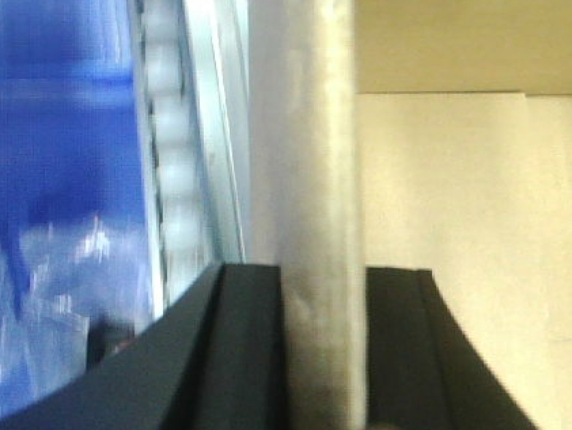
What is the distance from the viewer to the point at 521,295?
12.99 inches

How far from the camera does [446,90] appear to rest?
338mm

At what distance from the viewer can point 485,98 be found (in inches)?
13.55

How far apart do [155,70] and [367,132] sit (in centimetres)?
17.0

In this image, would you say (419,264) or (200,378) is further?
(419,264)

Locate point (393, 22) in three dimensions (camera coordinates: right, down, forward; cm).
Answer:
(4.2, -7.6, 26.0)

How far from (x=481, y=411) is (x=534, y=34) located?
23.9 centimetres

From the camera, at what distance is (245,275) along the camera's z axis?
10.8 centimetres

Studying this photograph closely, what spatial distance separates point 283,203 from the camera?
0.098 m

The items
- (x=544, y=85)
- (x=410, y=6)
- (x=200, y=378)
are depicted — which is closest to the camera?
(x=200, y=378)

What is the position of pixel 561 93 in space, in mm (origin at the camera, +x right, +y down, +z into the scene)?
(146, -64, 349)

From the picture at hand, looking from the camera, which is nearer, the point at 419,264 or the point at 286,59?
the point at 286,59

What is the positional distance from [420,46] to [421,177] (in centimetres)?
7.3

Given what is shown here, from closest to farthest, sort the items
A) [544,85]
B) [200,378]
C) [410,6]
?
1. [200,378]
2. [410,6]
3. [544,85]

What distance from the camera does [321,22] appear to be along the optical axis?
9.3 centimetres

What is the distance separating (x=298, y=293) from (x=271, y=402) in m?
0.016

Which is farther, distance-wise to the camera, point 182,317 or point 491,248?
point 491,248

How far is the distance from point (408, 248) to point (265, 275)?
227 mm

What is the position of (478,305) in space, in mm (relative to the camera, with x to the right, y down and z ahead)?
(93, 44, 326)

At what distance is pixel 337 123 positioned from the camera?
9.2 cm

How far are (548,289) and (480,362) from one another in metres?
0.265

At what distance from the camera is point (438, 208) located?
330mm

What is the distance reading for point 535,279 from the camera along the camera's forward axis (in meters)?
0.333
